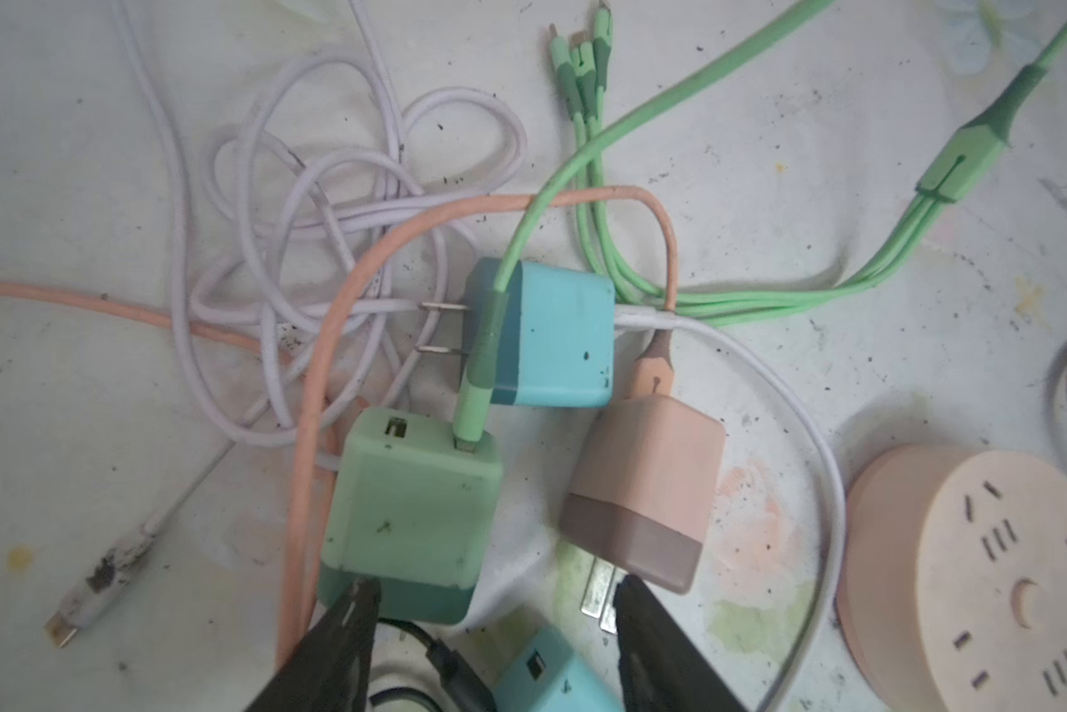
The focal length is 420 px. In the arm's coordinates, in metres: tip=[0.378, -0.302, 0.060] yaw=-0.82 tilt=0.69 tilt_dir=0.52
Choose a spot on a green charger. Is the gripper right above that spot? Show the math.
Green charger: pixel (413, 515)
Going straight down, the gripper lands at: (483, 587)
Offset right in the picture ~ -0.018 m
Offset up in the picture ~ 0.017 m
Picture right, in the arm's axes = (cos(yaw), sin(yaw)) = (cos(-0.82), sin(-0.82)) = (0.682, -0.731)
Picture up, in the arm's axes = (-sin(yaw), cos(yaw)) = (0.731, 0.682)
Move = offset right * picture right + offset up * picture up = -0.018 * (0.682, -0.731) + 0.017 * (0.731, 0.682) = (0.000, 0.025) m
Target = tip + move = (0.378, -0.302) + (0.000, 0.025) = (0.378, -0.277) m
Distance to move = sqrt(0.000**2 + 0.025**2) = 0.025 m
Lined up (within 0.02 m)? 0.025 >= 0.02, so no
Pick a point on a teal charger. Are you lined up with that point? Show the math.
Teal charger: pixel (552, 708)
Going straight down, the gripper lands at: (483, 587)
Offset right in the picture ~ 0.019 m
Offset up in the picture ~ -0.030 m
Picture right, in the arm's axes = (cos(yaw), sin(yaw)) = (cos(-0.82), sin(-0.82)) = (0.682, -0.731)
Picture up, in the arm's axes = (-sin(yaw), cos(yaw)) = (0.731, 0.682)
Move = offset right * picture right + offset up * picture up = 0.019 * (0.682, -0.731) + (-0.030) * (0.731, 0.682) = (-0.009, -0.034) m
Target = tip + move = (0.378, -0.302) + (-0.009, -0.034) = (0.369, -0.336) m
Distance to move = sqrt((-0.009)**2 + (-0.034)**2) = 0.035 m
Lined up (within 0.02 m)? 0.035 >= 0.02, so no
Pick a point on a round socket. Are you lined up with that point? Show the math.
Round socket: pixel (978, 587)
Going straight down, the gripper lands at: (483, 587)
Offset right in the picture ~ 0.170 m
Offset up in the picture ~ -0.011 m
Picture right, in the arm's axes = (cos(yaw), sin(yaw)) = (cos(-0.82), sin(-0.82)) = (0.682, -0.731)
Picture up, in the arm's axes = (-sin(yaw), cos(yaw)) = (0.731, 0.682)
Move = offset right * picture right + offset up * picture up = 0.170 * (0.682, -0.731) + (-0.011) * (0.731, 0.682) = (0.108, -0.132) m
Target = tip + move = (0.378, -0.302) + (0.108, -0.132) = (0.486, -0.434) m
Distance to move = sqrt(0.108**2 + (-0.132)**2) = 0.171 m
Lined up (within 0.02 m)? 0.171 >= 0.02, so no
